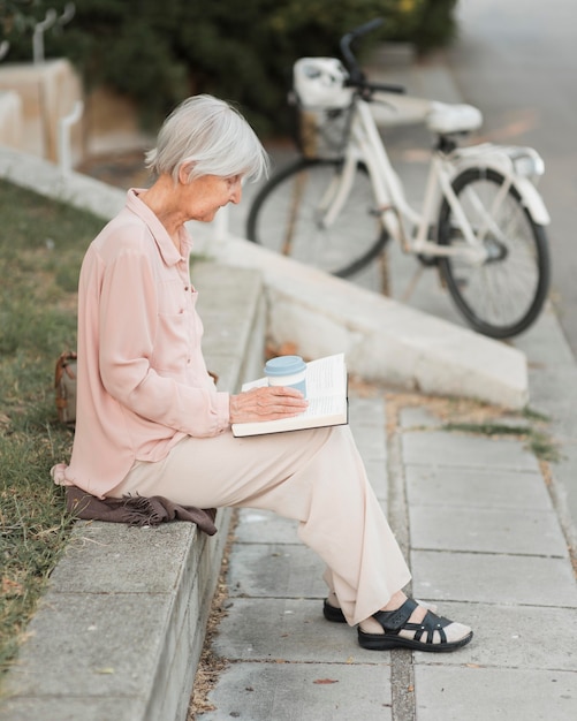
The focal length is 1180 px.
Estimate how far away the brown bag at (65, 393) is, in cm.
379.9
